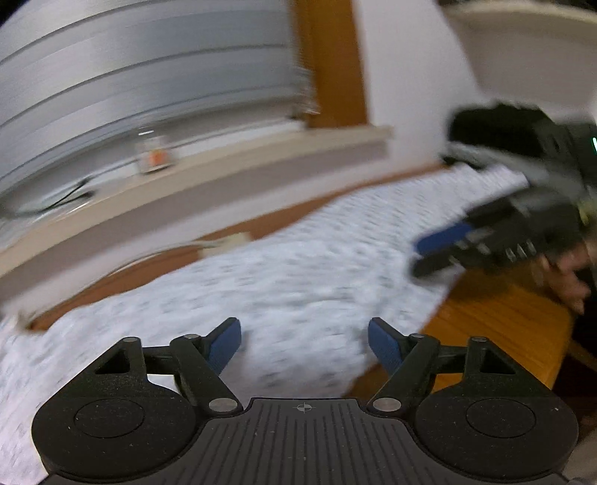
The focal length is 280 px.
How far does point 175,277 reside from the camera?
0.947 feet

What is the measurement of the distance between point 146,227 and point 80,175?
6.30 inches

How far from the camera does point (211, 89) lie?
38.3 centimetres

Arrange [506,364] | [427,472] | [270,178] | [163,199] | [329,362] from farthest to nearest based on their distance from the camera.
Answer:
[270,178]
[163,199]
[329,362]
[506,364]
[427,472]

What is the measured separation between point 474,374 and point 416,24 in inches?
29.05

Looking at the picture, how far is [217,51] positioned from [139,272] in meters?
0.367

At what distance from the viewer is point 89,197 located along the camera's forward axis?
0.979 ft

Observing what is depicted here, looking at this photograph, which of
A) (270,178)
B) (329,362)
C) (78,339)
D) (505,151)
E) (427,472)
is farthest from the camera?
(505,151)

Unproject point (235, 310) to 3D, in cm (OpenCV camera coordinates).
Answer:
(-5.8, 4.6, 22.5)

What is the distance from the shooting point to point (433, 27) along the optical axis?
0.493 metres

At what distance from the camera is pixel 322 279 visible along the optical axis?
0.793 ft

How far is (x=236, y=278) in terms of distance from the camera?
27.3cm

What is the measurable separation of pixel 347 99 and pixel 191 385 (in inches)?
19.30

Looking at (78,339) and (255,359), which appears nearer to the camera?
(255,359)

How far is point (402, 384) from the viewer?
6.8 centimetres

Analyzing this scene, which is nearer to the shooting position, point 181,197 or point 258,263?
point 258,263

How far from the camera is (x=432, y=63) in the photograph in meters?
0.531

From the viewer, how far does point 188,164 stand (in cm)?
34.2

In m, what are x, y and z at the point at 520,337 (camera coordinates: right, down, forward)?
(0.172, 0.066, 0.170)

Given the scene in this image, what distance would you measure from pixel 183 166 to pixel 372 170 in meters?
0.362

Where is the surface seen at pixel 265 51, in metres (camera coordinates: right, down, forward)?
(-0.071, -0.359, 0.401)

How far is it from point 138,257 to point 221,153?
0.191 meters

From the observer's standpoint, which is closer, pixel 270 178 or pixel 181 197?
pixel 181 197
